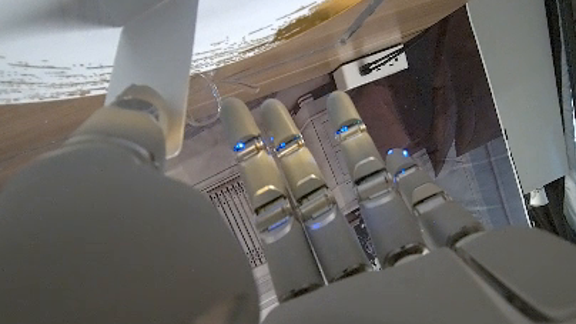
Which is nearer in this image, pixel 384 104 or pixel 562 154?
pixel 384 104

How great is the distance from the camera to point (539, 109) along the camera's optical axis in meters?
1.675

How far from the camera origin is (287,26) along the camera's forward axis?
0.249 meters

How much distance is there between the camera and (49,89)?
0.648 ft

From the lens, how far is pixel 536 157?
170.6cm

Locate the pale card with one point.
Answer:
(156, 44)

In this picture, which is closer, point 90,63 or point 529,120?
point 90,63

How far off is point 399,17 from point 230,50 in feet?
0.889

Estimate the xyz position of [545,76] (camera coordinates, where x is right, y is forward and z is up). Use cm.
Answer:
(139.5, 166.0, 42.1)

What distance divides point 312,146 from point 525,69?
1565 millimetres

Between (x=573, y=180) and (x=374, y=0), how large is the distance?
216.3 cm

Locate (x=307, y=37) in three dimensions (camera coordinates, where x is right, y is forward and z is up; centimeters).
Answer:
(2.3, 35.3, 12.2)

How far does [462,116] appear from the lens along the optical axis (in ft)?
2.551

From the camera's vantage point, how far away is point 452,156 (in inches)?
30.98

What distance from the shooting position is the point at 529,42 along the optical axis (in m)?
1.637

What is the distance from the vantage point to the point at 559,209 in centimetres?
187.0

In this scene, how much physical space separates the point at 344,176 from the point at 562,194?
1.926m

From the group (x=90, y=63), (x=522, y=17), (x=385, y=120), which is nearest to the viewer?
(x=90, y=63)
